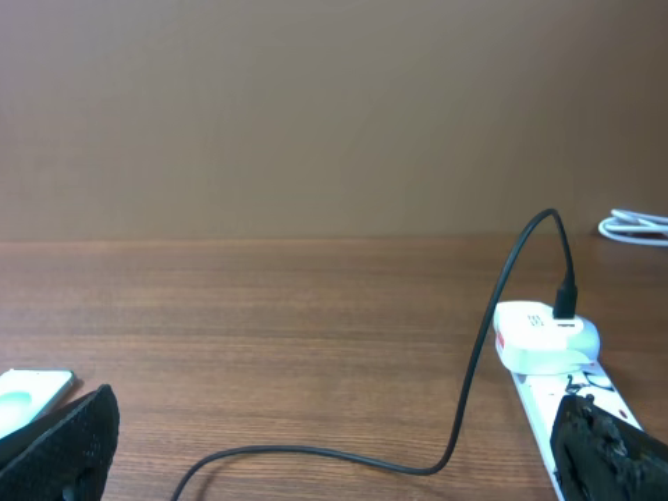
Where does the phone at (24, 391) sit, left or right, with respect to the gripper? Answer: Left
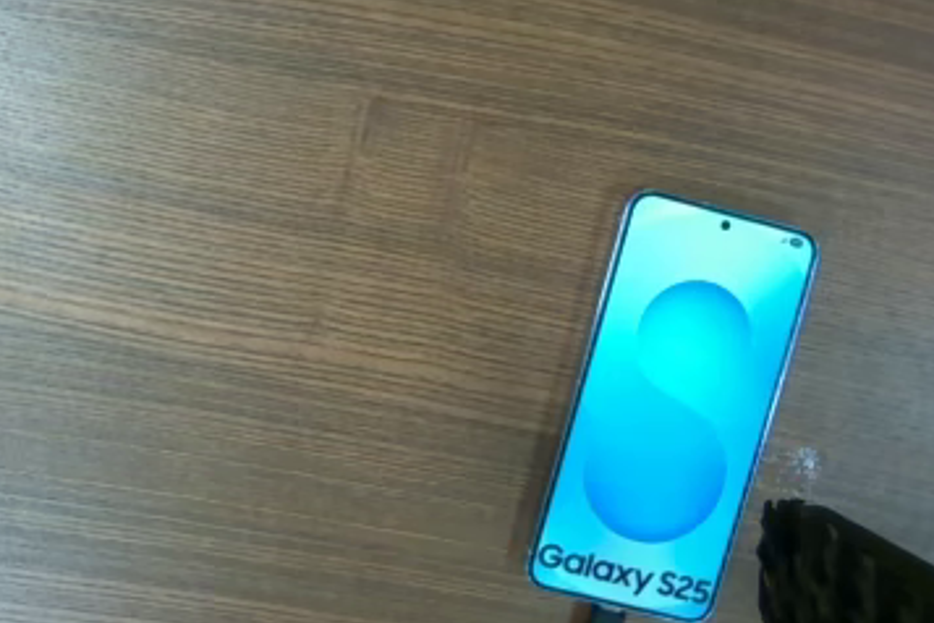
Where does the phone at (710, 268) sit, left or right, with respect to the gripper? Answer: Right
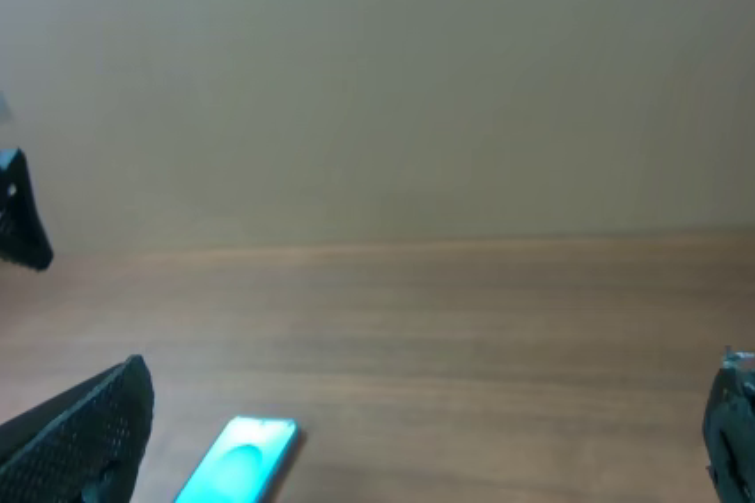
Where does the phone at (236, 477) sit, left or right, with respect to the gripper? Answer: Left
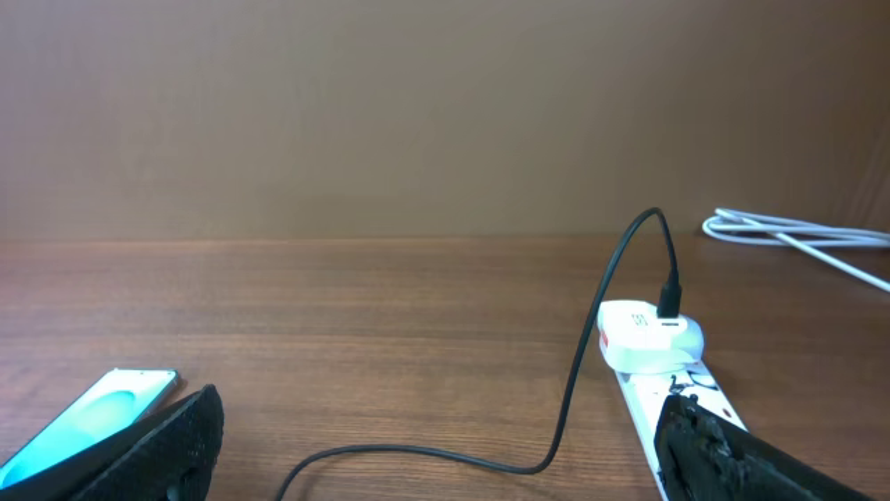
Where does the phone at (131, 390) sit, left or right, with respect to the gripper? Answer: Left
